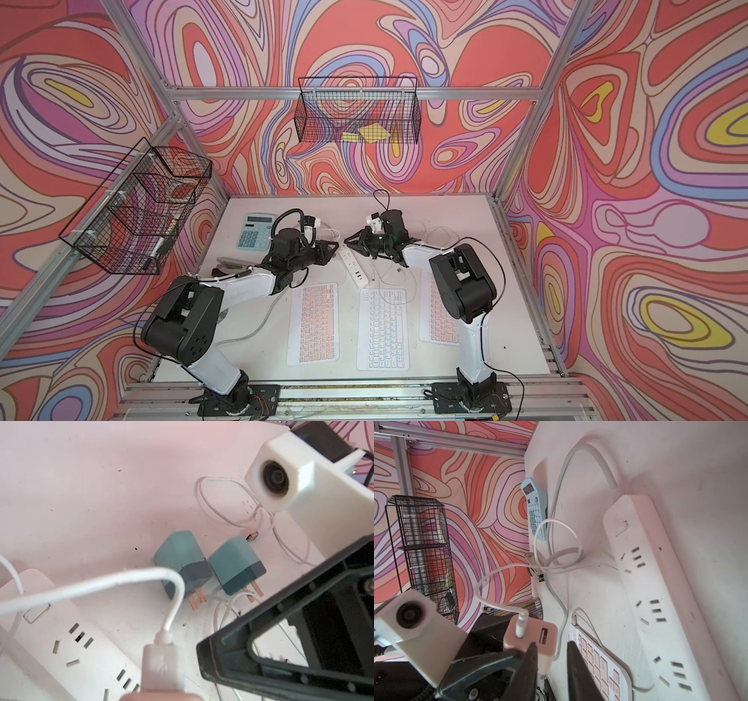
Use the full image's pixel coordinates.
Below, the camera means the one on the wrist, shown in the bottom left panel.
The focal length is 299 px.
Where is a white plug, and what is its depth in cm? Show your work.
Position in the image: (159, 667)
Endpoints: (142, 660), (183, 661)
Apparent size = √((183 − 142)² + (661 − 660)²) = 41 px
Real size ≈ 1.3 cm
Distance from the camera = focal length × real size ÷ apparent size = 299 × 1.3 ÷ 41 = 9.5 cm
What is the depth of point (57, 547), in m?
0.241
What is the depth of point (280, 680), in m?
0.113
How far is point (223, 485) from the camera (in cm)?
40.9
